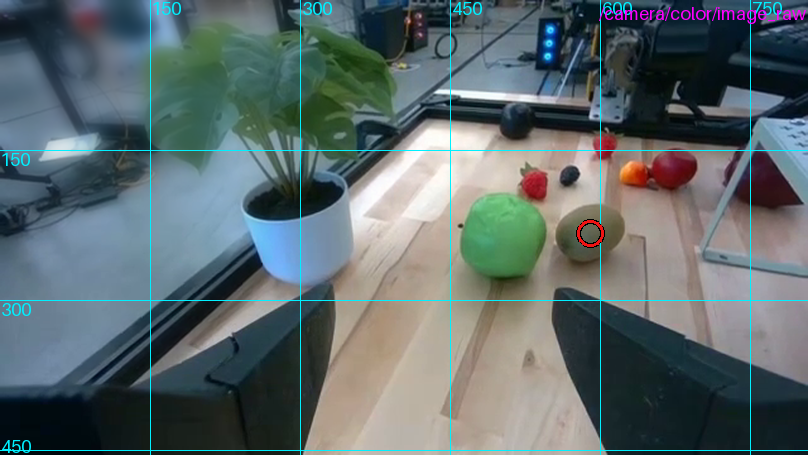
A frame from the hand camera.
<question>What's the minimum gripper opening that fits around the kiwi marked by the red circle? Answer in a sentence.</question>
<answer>Width-wise, the kiwi marked by the red circle comes in at 70 mm.</answer>
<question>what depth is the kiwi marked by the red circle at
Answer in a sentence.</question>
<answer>The kiwi marked by the red circle has a depth from the camera of 376 mm.</answer>
